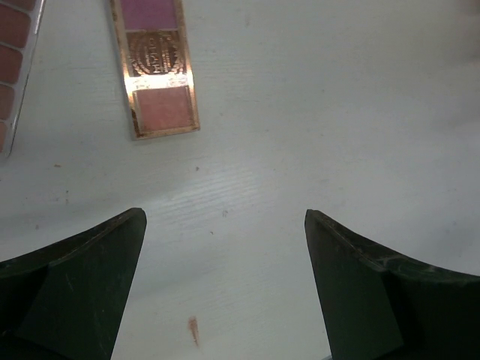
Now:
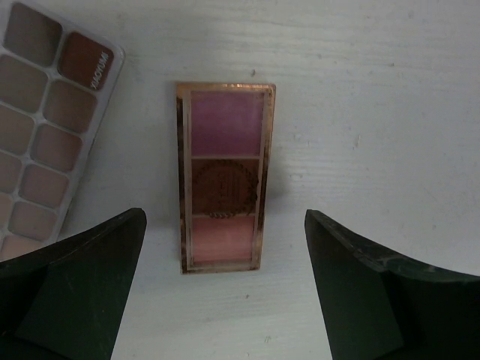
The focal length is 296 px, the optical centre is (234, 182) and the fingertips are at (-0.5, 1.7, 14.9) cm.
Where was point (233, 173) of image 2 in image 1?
[160, 46]
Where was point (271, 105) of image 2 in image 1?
out of view
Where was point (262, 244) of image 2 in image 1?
[198, 109]
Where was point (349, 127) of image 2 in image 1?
[239, 9]
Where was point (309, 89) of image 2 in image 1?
out of view
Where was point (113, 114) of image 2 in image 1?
out of view
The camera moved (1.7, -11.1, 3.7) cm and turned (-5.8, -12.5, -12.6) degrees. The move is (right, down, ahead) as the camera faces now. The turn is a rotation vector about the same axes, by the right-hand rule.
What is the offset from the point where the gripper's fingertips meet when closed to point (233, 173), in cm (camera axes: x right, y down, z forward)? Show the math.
Match in image 1: (160, 46)
Lens distortion: small
With the camera's turn undone = (160, 46) rotated by (5.8, 12.5, 12.6) degrees = (259, 5)
Disparity in y = 5 - 173 = -168 px
Pixels from centre = 5 - 182 = -177 px
Depth = (focal length * move down - pixels from centre * move ahead) / disparity = (296 * (-11.1) - (-177) * 3.7) / (-168) = (-3285.6 - (-654.9)) / (-168) = -2630.7 / (-168) = 15.7 cm
Right of the camera = (x - centre x) * depth / focal length = (233 - 234) * 15.7 / 296 = -0.1 cm
Down from the camera = (y - centre y) * depth / focal length = (173 - 182) * 15.7 / 296 = -0.5 cm
From the fingertips = (right, down, depth) - fingertips = (-0.1, -0.5, 15.7) - (-0.5, 1.7, 14.9) = (0.4, -2.2, 0.8) cm
Would closing now pinch that exact spot? no
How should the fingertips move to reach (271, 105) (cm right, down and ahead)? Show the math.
Match in image 1: out of view, so can't triangulate
Depth by eye ≈ 14.6 cm
Right of the camera = (x - centre x) * depth / focal length = (271 - 234) * 14.6 / 296 = 1.8 cm
Down from the camera = (y - centre y) * depth / focal length = (105 - 182) * 14.6 / 296 = -3.8 cm
From the fingertips = (right, down, depth) - fingertips = (1.8, -3.8, 14.6) - (-0.5, 1.7, 14.9) = (2.3, -5.5, -0.3) cm
Would closing now pinch that exact spot? no
